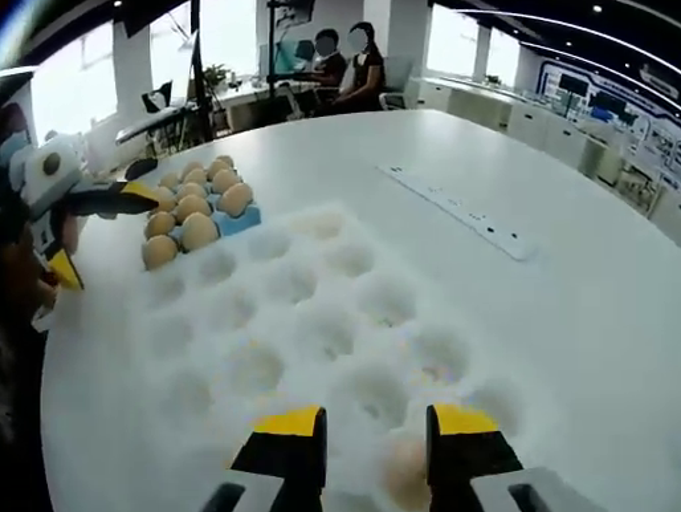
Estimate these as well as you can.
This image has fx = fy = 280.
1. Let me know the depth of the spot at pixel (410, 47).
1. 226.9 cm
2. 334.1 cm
2.
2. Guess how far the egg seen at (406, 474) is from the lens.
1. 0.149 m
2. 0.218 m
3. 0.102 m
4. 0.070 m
3.
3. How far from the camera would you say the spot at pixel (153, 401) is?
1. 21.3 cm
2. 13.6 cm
2.
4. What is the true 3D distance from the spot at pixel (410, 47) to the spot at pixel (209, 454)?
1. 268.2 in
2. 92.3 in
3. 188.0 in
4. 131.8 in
3.
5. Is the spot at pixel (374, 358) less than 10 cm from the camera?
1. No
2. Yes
1.
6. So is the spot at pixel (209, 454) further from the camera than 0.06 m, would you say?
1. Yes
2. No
1.
